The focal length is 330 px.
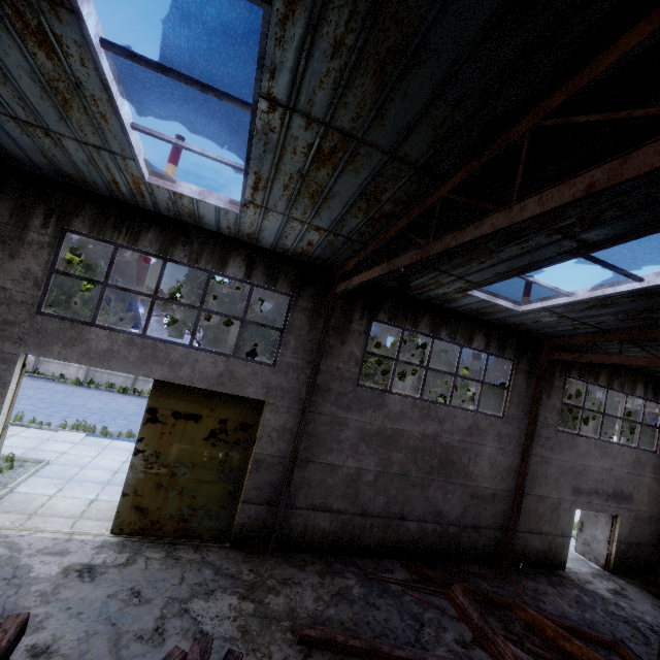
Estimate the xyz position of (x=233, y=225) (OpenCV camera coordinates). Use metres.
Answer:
(-2.34, -2.54, 7.99)

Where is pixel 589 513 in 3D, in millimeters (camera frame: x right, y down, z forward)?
(10788, 7614, 13727)

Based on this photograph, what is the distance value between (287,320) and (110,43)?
6.24 m

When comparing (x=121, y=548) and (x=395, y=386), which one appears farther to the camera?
(x=395, y=386)

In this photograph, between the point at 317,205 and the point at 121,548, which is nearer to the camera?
the point at 317,205

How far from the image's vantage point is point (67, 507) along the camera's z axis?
8797 millimetres

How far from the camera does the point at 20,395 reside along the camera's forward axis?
54.4ft

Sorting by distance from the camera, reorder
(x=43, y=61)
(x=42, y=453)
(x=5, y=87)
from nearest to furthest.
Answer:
(x=43, y=61), (x=5, y=87), (x=42, y=453)

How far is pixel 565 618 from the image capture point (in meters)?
9.16

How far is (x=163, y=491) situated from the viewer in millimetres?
8352

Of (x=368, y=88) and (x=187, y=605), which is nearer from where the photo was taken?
(x=368, y=88)

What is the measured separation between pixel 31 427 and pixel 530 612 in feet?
57.2

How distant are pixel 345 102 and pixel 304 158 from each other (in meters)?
1.27

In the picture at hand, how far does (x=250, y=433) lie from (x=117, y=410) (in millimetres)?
13040

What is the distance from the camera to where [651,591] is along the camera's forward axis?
11688 millimetres

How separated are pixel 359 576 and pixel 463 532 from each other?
159 inches

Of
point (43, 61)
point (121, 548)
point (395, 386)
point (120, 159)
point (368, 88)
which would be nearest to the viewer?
point (368, 88)

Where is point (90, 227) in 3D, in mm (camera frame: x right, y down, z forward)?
(-5639, -2413, 7762)

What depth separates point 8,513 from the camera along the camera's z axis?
8.06 meters

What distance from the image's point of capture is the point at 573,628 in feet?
27.9

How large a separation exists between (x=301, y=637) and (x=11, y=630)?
185 inches

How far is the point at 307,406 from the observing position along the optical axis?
8.98 metres

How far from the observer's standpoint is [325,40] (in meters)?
3.33
